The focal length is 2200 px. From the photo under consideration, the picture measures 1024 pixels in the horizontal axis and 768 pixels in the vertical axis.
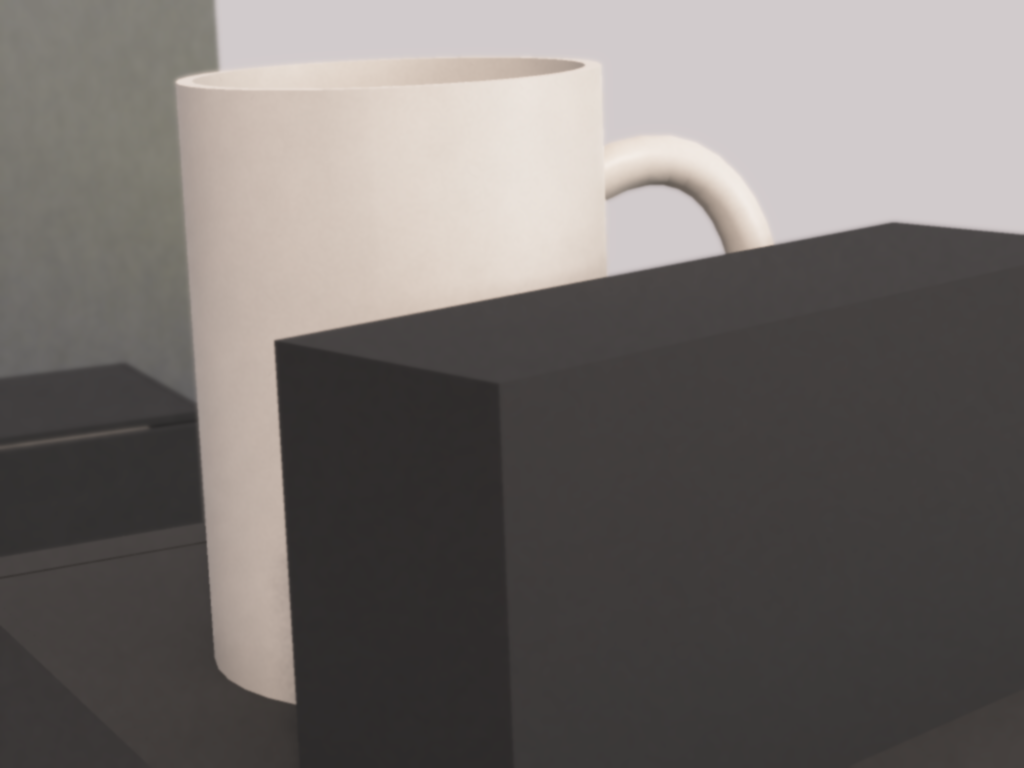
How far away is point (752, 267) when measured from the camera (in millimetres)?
397

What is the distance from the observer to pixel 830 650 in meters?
0.36

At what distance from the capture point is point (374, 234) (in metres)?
0.39

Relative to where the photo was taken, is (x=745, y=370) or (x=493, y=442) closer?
(x=493, y=442)

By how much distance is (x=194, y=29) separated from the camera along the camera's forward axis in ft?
16.93

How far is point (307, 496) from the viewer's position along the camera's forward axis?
0.34 metres

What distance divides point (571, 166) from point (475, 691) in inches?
4.68

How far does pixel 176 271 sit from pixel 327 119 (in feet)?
15.73

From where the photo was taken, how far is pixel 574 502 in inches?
12.60

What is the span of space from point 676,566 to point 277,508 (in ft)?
0.32

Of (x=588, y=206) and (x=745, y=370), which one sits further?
(x=588, y=206)

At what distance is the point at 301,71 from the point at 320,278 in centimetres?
7.8

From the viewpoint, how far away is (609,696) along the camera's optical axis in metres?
0.33

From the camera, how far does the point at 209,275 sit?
0.41m

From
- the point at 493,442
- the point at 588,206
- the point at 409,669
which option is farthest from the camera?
the point at 588,206

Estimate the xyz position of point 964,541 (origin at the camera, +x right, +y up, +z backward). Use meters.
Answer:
(0.080, -0.028, -0.387)

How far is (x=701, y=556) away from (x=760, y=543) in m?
0.01

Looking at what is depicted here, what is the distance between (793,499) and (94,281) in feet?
14.81

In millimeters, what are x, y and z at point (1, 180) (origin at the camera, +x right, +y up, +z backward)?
(-1021, 407, -4399)

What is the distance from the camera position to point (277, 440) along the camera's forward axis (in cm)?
40.2

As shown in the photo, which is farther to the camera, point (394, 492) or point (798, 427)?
point (798, 427)

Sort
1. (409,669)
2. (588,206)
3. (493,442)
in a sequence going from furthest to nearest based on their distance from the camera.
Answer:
(588,206)
(409,669)
(493,442)

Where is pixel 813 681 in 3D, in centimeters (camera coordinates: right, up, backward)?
(5.0, -4.9, -36.3)
